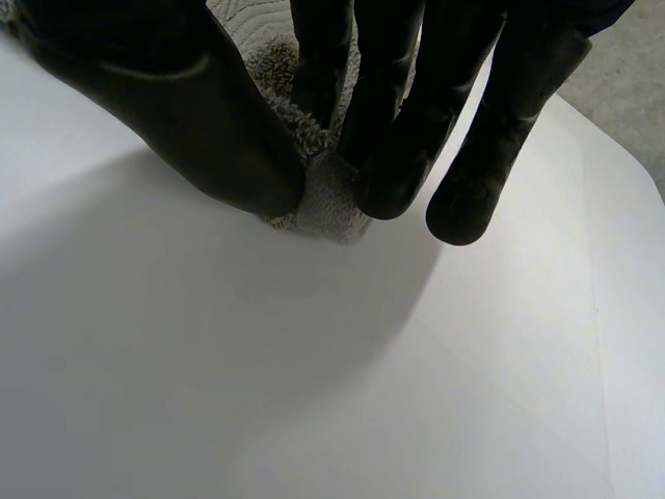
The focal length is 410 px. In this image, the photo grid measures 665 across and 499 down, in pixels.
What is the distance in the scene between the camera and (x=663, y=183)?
1.702ft

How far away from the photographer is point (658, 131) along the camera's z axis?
0.518 metres

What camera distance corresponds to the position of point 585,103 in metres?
0.538

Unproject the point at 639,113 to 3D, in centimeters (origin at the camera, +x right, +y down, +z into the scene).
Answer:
(39.7, -16.9, 51.8)

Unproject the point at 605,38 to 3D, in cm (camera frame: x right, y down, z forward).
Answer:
(33.8, -25.3, 49.6)

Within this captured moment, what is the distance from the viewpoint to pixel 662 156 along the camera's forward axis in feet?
1.726

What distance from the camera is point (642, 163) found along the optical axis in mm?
540

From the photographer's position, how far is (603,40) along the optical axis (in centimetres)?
49.8

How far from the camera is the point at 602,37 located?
19.57 inches

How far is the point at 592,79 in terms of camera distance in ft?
1.711

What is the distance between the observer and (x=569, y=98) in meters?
0.542
